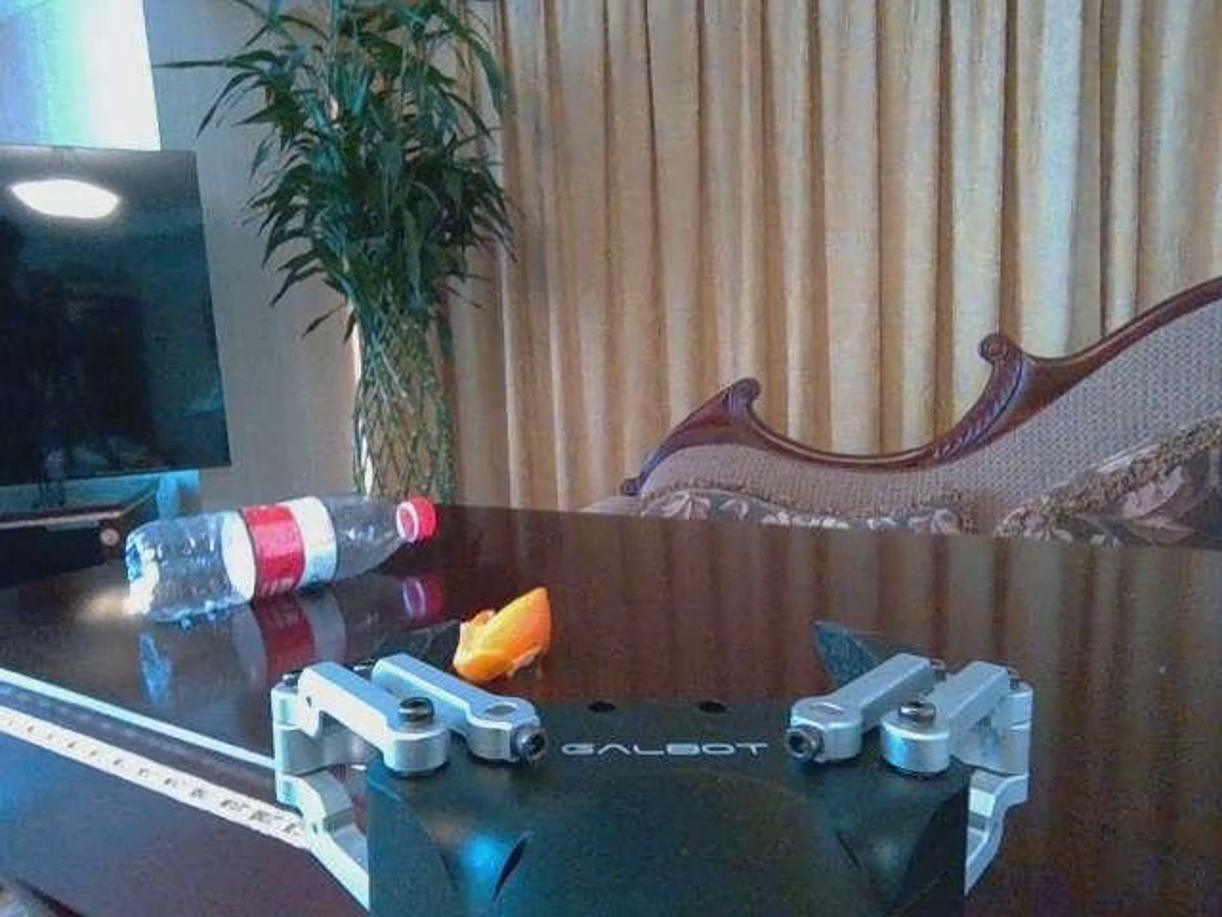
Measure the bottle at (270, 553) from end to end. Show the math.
Real span ≈ 20.3 cm
Edges: (128, 575), (433, 528)
Span in the image = √((433 - 128)² + (575 - 528)²) = 309 px
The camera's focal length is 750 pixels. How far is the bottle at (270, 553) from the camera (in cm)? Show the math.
Distance from the camera = focal length × real span / span in the image = 750 × 20.3 / 309 = 49.3 cm
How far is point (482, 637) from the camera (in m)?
0.356
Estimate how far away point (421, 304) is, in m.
2.053
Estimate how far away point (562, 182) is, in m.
2.586
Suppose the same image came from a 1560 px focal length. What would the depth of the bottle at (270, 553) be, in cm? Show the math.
Distance from the camera = focal length × real span / span in the image = 1560 × 20.3 / 309 = 102.5 cm
